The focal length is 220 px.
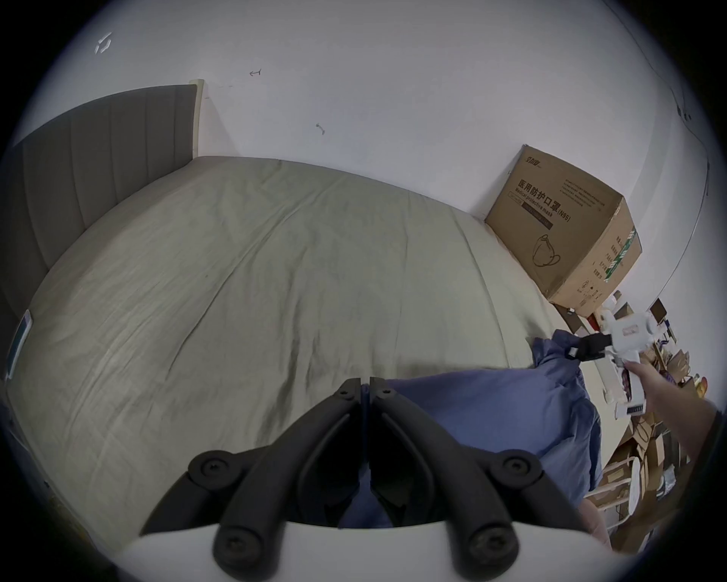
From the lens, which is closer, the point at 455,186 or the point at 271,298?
the point at 271,298

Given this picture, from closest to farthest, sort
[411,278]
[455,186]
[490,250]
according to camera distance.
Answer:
1. [411,278]
2. [490,250]
3. [455,186]

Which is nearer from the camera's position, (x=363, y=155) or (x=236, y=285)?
(x=236, y=285)

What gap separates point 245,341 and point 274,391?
6.9 cm

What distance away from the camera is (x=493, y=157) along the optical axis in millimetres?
784

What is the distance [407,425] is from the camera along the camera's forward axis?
6.7 centimetres

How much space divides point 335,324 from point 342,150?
2.668ft

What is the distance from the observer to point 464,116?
66.1 cm

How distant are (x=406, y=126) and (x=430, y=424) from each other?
3.245 feet

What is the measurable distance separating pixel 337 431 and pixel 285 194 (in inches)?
23.29

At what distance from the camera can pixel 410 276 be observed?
0.405 meters

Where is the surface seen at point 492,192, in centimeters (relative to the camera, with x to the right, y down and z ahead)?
(66.7, -51.5, 91.4)

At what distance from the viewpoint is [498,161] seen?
2.603 ft

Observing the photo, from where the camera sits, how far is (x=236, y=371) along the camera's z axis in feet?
0.646

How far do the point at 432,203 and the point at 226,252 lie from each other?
83.0 centimetres

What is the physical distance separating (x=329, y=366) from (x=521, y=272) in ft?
2.580

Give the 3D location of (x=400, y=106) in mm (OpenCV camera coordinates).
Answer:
(146, -747, 651)

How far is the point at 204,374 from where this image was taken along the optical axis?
18.1 cm

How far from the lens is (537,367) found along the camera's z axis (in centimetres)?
32.0

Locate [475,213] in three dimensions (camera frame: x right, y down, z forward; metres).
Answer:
(0.594, -0.417, 1.001)

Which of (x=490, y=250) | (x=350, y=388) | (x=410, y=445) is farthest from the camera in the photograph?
(x=490, y=250)

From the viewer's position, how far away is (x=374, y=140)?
756 millimetres
